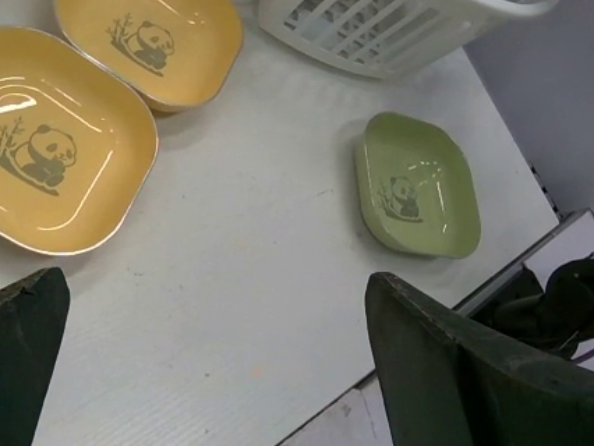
Along the camera's viewing axis, the green plate at (419, 187) is 58.6 centimetres out.
Out of the point at (102, 347) and the point at (272, 0), closest to the camera is the point at (102, 347).
The green plate at (419, 187) and the point at (204, 25) sit about 27.1 centimetres from each other.
The camera is separated from the point at (60, 71) by 37.3 centimetres.
The scene depth at the point at (204, 25) is 47.8 centimetres.
The point at (304, 303) is at a depth of 45.8 centimetres.
distance from the point at (102, 347) to the point at (138, 80) is roughly 21.3 centimetres
In this image, the depth of the point at (317, 237) is roughly 48.9 centimetres.
